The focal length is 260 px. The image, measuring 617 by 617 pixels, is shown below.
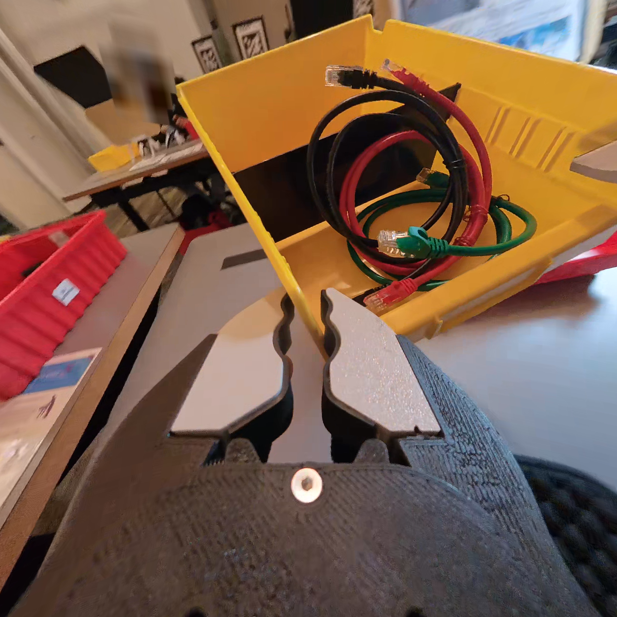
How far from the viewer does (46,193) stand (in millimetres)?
3940

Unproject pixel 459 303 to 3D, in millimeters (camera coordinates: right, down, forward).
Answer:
(80, -3, 137)

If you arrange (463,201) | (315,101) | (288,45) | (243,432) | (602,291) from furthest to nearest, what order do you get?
(602,291) → (315,101) → (288,45) → (463,201) → (243,432)

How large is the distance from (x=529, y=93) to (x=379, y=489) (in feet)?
0.842

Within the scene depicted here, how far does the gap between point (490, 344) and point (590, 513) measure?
0.163 meters

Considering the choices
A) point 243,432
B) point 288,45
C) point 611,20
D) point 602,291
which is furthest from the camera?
point 611,20

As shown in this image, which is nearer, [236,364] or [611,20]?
[236,364]

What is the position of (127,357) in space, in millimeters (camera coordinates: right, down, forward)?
(-334, 91, 476)

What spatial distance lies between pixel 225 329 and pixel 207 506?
0.192 ft

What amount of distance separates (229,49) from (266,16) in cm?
83.5

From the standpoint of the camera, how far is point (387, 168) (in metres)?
0.234

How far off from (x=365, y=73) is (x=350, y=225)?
11.0 cm

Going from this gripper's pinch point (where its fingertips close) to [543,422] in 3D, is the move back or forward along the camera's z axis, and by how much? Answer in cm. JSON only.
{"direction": "forward", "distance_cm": 10.5}

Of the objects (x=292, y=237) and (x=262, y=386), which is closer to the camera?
(x=262, y=386)

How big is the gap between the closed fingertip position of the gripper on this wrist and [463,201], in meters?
0.137

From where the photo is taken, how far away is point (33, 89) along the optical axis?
3416mm

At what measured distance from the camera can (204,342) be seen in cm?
9.0

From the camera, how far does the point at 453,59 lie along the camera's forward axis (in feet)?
0.675

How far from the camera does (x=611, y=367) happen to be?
26.6cm

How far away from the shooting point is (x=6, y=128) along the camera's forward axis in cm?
332.1

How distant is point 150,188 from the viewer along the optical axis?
1.727 meters

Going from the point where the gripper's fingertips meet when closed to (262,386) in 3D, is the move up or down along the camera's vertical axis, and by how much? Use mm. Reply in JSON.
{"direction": "down", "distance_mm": 32}

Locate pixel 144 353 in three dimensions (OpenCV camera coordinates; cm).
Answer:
(-29.0, 8.0, 45.7)

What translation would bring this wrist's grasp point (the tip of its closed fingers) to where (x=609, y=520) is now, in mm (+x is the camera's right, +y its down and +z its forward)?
(215, 160, 41)

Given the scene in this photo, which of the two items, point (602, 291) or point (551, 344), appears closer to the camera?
point (551, 344)

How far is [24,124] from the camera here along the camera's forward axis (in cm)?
352.9

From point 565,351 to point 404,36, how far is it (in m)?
0.357
